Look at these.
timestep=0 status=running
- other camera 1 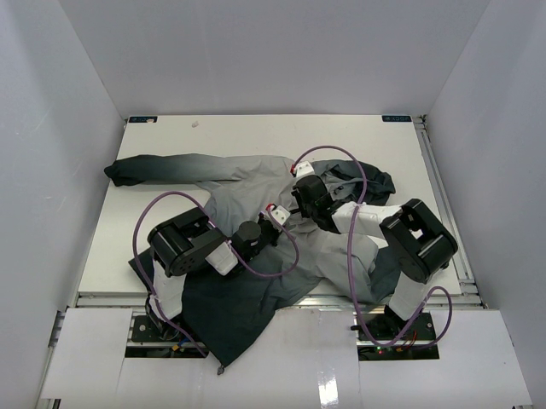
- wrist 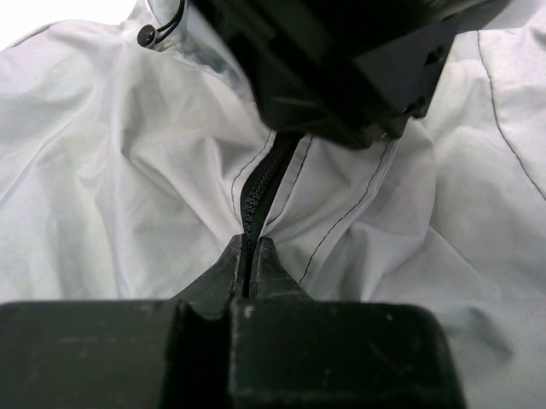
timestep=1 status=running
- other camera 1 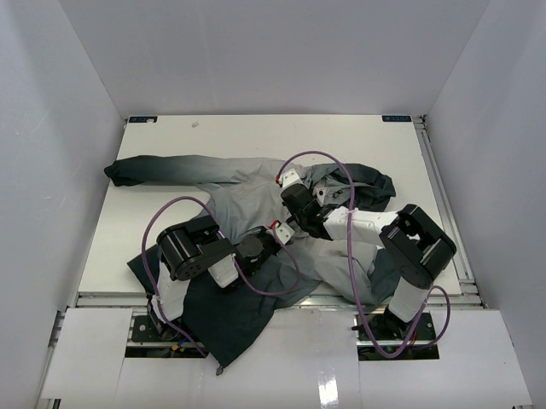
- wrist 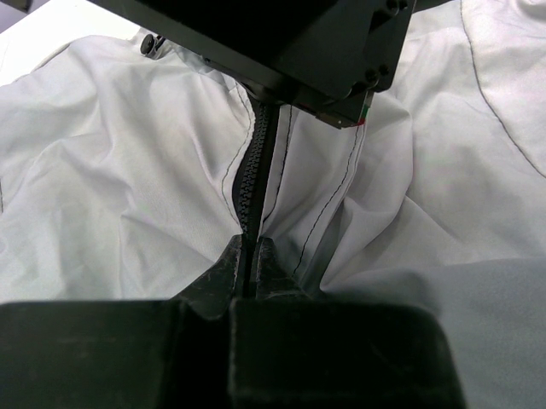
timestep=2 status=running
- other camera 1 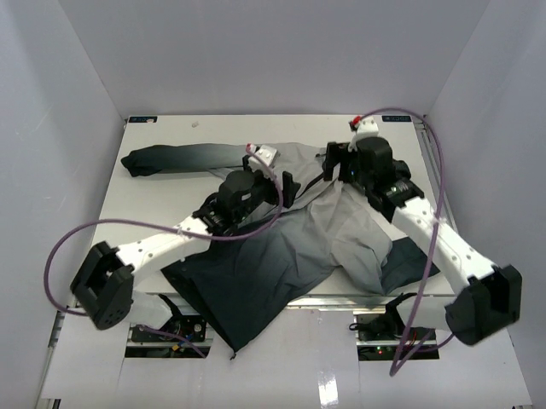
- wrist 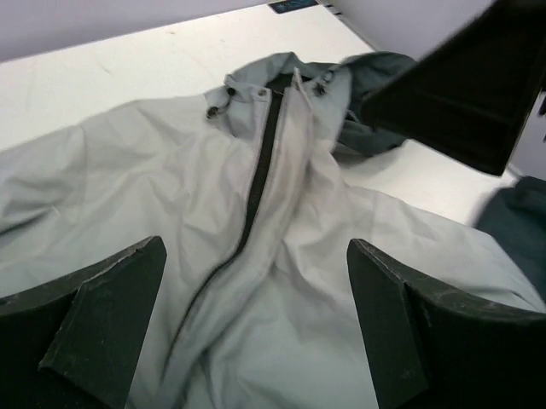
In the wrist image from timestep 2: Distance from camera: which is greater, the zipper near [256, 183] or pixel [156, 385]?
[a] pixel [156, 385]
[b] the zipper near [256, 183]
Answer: [b]
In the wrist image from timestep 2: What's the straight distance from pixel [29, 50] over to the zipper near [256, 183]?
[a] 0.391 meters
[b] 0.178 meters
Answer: [a]
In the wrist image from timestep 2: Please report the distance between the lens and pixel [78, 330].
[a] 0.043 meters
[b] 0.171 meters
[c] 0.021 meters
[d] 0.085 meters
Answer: [d]
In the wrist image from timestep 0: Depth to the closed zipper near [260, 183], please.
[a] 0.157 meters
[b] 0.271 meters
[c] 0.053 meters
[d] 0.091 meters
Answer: [a]
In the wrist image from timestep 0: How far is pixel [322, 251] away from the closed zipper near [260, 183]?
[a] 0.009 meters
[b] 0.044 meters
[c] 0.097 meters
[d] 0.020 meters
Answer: [b]
